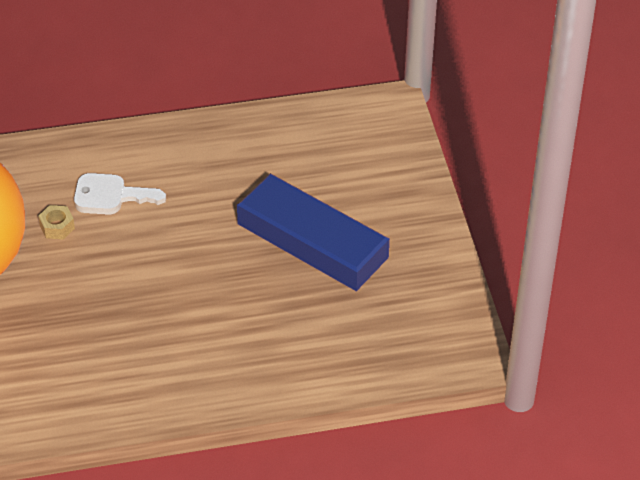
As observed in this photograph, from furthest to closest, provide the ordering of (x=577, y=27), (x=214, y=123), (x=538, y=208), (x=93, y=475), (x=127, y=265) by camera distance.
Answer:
1. (x=214, y=123)
2. (x=127, y=265)
3. (x=93, y=475)
4. (x=538, y=208)
5. (x=577, y=27)

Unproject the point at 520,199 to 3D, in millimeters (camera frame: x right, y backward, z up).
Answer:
(87, -846, 18)

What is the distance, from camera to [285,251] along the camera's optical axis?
2.658 ft

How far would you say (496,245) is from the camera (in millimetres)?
828

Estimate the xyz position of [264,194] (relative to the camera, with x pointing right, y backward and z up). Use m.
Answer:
(-0.023, -0.811, 0.019)

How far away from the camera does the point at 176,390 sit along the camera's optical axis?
0.762 meters

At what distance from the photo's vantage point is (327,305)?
2.595ft

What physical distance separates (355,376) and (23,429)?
0.131 meters

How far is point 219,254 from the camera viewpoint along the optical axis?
80.9 centimetres

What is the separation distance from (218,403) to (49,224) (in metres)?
0.114

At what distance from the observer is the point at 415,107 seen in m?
0.867

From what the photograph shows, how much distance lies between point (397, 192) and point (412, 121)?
44mm

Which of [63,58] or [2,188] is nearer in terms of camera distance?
[2,188]

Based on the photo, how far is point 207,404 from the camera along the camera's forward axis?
0.757m

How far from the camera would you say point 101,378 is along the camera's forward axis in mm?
765

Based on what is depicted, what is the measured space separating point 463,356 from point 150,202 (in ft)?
0.500

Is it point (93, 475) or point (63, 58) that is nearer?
point (93, 475)
